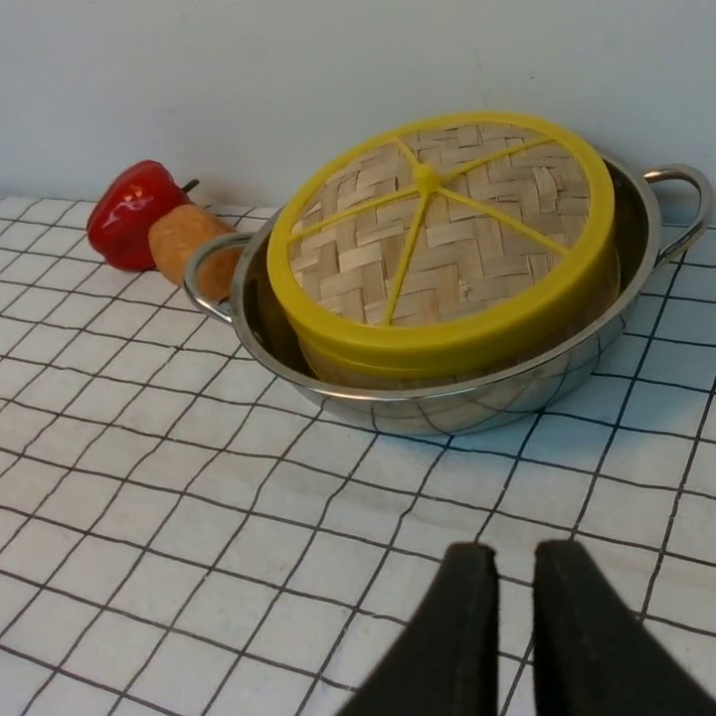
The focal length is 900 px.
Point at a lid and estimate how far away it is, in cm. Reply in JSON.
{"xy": [438, 237], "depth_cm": 52.8}
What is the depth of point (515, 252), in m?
0.517
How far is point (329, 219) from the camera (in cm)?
56.9
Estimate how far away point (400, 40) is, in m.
0.646
